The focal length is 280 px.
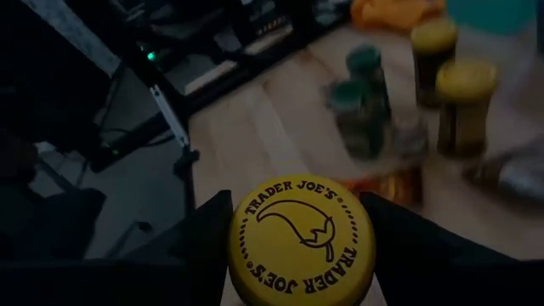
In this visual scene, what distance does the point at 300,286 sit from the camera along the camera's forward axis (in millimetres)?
76

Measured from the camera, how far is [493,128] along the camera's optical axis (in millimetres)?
325

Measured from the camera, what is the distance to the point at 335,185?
95 millimetres

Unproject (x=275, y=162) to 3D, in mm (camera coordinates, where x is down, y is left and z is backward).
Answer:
(13, -3, -452)

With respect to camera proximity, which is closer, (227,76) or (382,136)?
(382,136)

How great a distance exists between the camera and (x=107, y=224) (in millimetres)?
1966

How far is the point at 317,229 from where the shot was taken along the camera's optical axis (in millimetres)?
86

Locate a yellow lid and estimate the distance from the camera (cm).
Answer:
(302,238), 8.4 cm

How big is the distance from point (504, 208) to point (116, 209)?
2.282 metres

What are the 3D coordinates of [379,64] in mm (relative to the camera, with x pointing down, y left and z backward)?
(-112, -131, -343)

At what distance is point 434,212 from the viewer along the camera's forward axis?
0.294m

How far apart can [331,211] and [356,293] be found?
0.080 ft

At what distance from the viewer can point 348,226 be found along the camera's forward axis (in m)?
0.086

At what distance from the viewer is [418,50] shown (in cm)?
32.6

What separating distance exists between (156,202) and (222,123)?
59.38 inches

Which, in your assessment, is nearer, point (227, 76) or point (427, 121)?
point (427, 121)

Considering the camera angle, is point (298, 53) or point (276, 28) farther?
point (276, 28)

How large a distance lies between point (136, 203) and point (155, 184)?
0.184m
